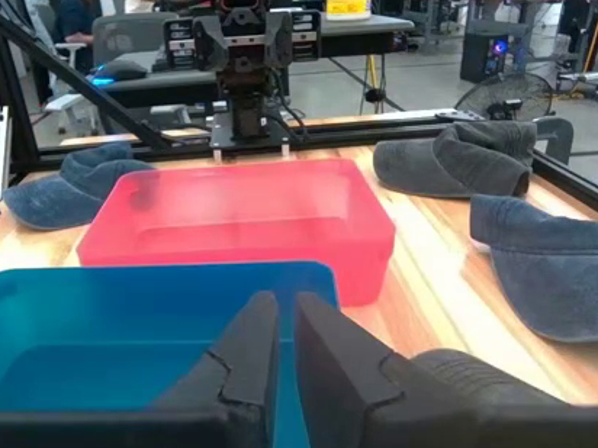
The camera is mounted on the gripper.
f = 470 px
Tell me the distance from the camera to the spot at pixel [347, 308]. Roughly is fine. Answer in a sentence.
That's 0.40 metres.
Can you estimate how far the spot at pixel [473, 171] is from the spot at pixel [224, 242]? Roughly is fine. Tell me briefly.
About 0.31 metres, straight-line.
Estimate the distance from the camera to the spot at pixel [597, 123]. Roughly is fine. Answer in a sentence.
The spot at pixel [597, 123] sits about 3.55 metres away.
Depth to the spot at pixel [222, 299], please. Roughly is fine. Answer in a sentence.
I'd estimate 0.34 metres.
In terms of depth, which comes first from the camera: the spot at pixel [473, 171] or the spot at pixel [189, 303]? Answer in a sentence.
It's the spot at pixel [189, 303].
Check: the spot at pixel [414, 263] nearer than 0.83 metres to camera? Write 1 for yes and 0 for no.
1
The spot at pixel [224, 242] is how far from the camera? Roughly is fine. Tell me briefly.
Roughly 0.50 metres from the viewpoint.
